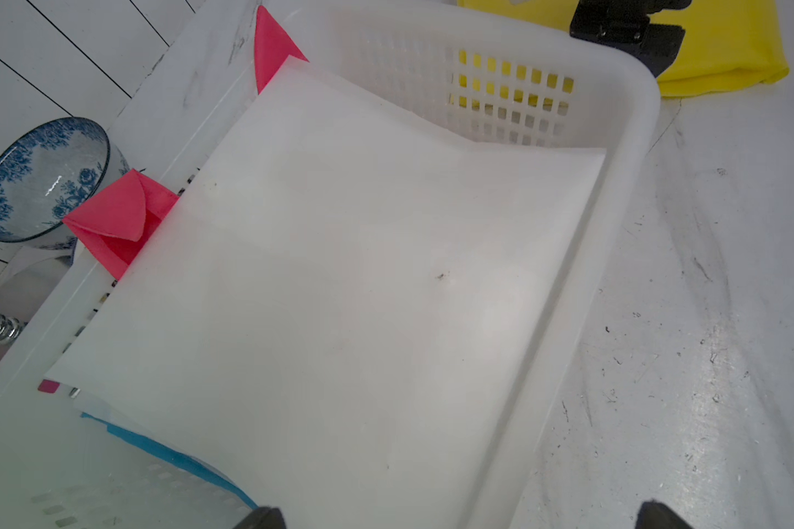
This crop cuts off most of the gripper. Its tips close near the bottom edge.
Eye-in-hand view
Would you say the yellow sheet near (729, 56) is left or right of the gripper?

right

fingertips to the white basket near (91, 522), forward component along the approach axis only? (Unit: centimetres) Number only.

5

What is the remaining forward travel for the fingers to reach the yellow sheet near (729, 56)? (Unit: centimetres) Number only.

29

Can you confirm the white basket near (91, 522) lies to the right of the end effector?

nope

